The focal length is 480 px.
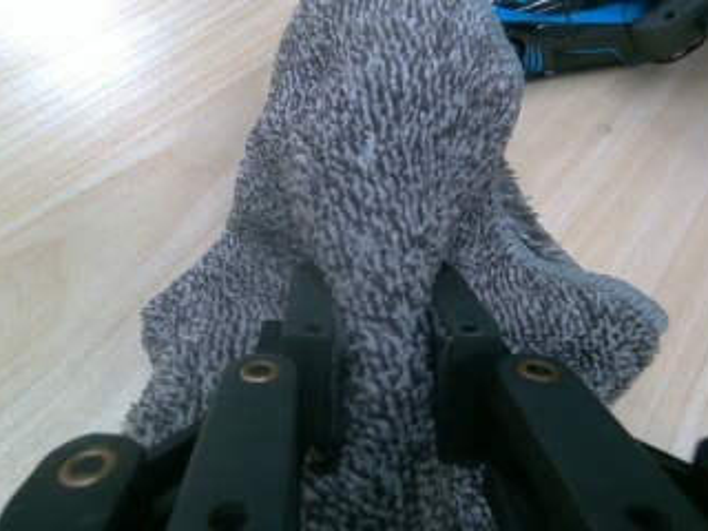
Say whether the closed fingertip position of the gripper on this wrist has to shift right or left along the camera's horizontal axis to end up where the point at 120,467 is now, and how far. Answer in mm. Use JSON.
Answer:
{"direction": "left", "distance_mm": 30}

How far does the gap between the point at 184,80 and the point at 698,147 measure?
0.201 m

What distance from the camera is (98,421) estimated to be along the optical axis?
119 mm

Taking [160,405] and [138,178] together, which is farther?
[138,178]

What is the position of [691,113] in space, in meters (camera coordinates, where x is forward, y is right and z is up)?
(0.205, 0.138, 0.062)

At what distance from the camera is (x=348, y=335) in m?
0.083

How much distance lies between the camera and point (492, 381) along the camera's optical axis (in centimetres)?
7.3

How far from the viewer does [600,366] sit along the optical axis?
0.321 ft

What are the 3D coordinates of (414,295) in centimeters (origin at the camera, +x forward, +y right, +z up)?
(8.4, 1.0, -0.5)

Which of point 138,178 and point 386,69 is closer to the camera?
point 386,69

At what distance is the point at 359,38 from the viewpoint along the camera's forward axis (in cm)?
9.4

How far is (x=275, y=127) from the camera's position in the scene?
99mm

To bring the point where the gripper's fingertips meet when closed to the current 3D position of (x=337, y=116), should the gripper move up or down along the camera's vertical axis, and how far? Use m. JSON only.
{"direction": "up", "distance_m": 0.036}

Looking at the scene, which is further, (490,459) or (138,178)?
(138,178)

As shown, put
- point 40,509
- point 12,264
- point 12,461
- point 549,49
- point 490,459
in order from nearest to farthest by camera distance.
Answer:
point 40,509 → point 490,459 → point 12,461 → point 12,264 → point 549,49

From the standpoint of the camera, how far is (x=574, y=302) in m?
0.099

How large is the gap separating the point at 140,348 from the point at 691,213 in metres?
0.192

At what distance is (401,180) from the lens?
88 mm

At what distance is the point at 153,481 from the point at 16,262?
10.7cm

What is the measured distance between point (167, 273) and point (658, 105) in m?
0.204

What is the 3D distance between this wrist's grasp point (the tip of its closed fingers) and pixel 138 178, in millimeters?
91

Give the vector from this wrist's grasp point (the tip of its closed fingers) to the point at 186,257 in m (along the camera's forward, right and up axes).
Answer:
(0.029, -0.053, 0.010)

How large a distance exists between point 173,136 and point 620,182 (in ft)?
0.532

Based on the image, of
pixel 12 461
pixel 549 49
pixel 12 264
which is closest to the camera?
pixel 12 461

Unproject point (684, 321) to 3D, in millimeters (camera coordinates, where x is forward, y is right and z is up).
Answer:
(158, 105, -18)

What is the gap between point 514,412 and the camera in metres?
0.064

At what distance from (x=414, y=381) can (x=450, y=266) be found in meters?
0.027
